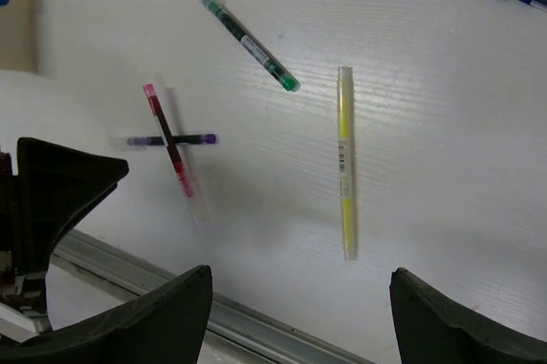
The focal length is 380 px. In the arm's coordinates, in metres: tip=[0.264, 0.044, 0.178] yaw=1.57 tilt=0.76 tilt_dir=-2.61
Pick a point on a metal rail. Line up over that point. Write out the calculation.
Metal rail: pixel (288, 335)
Going straight down, the gripper lands at: (399, 208)
Gap right in the picture ~ -0.105 m
Gap up in the picture ~ -0.138 m
Picture right, in the arm's axes = (cos(yaw), sin(yaw)) = (cos(1.57), sin(1.57)) = (0.001, 1.000)
Picture up, in the arm's axes = (-sin(yaw), cos(yaw)) = (-1.000, 0.001)
Move = gap right * picture right + gap up * picture up = -0.105 * (0.001, 1.000) + (-0.138) * (-1.000, 0.001) = (0.138, -0.105) m
Goal = tip + move = (0.264, 0.044) + (0.138, -0.105) = (0.402, -0.061) m
Distance to move = sqrt(0.138**2 + (-0.105)**2) = 0.173 m
Lined up already (within 0.02 m)? 0.173 >= 0.02, so no
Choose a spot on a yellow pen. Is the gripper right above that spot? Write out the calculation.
Yellow pen: pixel (344, 157)
Going straight down, the gripper lands at: (399, 208)
Gap right in the picture ~ -0.043 m
Gap up in the picture ~ 0.037 m
Picture right, in the arm's axes = (cos(yaw), sin(yaw)) = (cos(1.57), sin(1.57)) = (0.001, 1.000)
Picture up, in the arm's axes = (-sin(yaw), cos(yaw)) = (-1.000, 0.001)
Move = gap right * picture right + gap up * picture up = -0.043 * (0.001, 1.000) + 0.037 * (-1.000, 0.001) = (-0.037, -0.043) m
Goal = tip + move = (0.264, 0.044) + (-0.037, -0.043) = (0.227, 0.001) m
Distance to move = sqrt((-0.037)**2 + (-0.043)**2) = 0.057 m
Lined up (within 0.02 m)? 0.057 >= 0.02, so no
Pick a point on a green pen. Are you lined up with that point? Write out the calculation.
Green pen: pixel (250, 45)
Going straight down, the gripper lands at: (399, 208)
Gap right in the picture ~ -0.125 m
Gap up in the picture ~ 0.125 m
Picture right, in the arm's axes = (cos(yaw), sin(yaw)) = (cos(1.57), sin(1.57)) = (0.001, 1.000)
Picture up, in the arm's axes = (-sin(yaw), cos(yaw)) = (-1.000, 0.001)
Move = gap right * picture right + gap up * picture up = -0.125 * (0.001, 1.000) + 0.125 * (-1.000, 0.001) = (-0.125, -0.125) m
Goal = tip + move = (0.264, 0.044) + (-0.125, -0.125) = (0.139, -0.081) m
Distance to move = sqrt((-0.125)**2 + (-0.125)**2) = 0.177 m
Lined up (within 0.02 m)? 0.177 >= 0.02, so no
